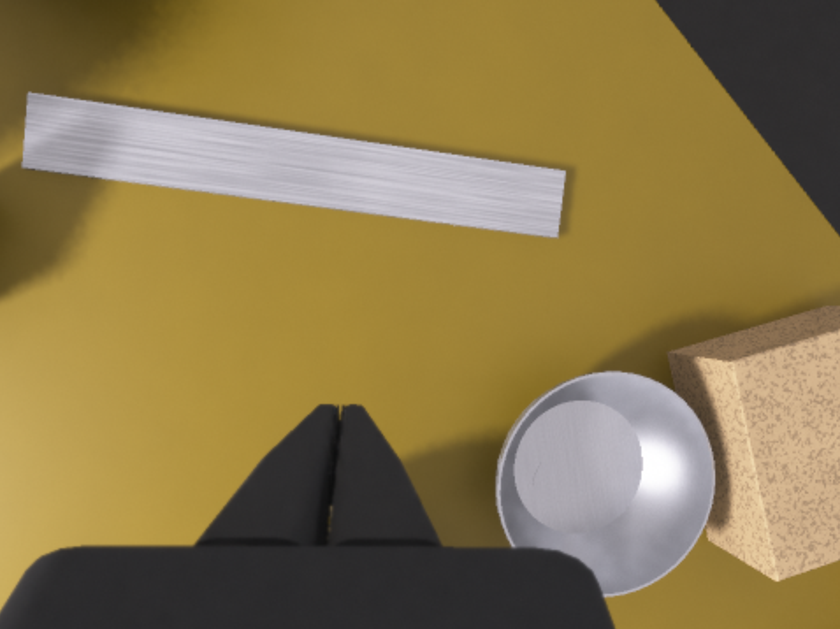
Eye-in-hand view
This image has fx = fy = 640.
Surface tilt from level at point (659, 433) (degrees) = 55
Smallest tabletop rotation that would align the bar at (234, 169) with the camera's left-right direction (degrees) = 6
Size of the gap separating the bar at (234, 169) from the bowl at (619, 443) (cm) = 6.8
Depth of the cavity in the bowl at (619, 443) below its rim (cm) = 3.2
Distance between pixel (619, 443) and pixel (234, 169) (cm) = 22.3
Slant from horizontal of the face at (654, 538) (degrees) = 62
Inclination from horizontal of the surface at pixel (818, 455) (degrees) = 0
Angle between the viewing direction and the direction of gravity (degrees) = 9
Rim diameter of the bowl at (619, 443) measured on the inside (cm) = 9.8
